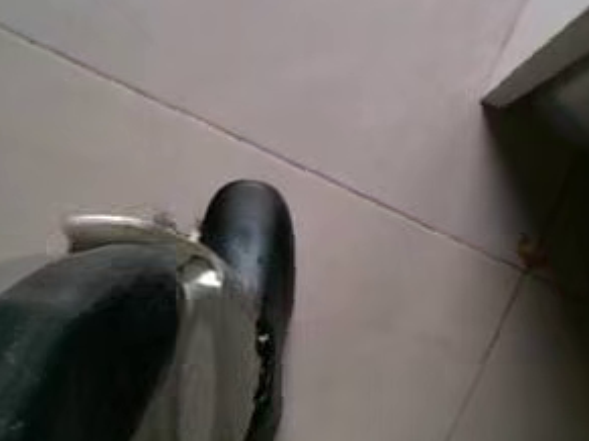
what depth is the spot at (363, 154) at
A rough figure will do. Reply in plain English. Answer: The distance from the camera to the spot at (363, 154) is 635 mm.
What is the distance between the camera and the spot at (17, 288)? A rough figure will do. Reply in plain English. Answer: Along the camera's viewing axis, the spot at (17, 288) is 83 mm out.
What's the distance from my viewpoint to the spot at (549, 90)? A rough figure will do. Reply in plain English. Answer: The spot at (549, 90) is at a depth of 537 mm.
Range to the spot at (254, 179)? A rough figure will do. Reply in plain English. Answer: The spot at (254, 179) sits 647 mm from the camera.
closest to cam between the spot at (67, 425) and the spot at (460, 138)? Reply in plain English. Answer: When the spot at (67, 425) and the spot at (460, 138) are compared by distance to the camera, the closer is the spot at (67, 425).
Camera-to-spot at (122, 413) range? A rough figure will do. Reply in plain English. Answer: The z-distance from the camera to the spot at (122, 413) is 86 mm.
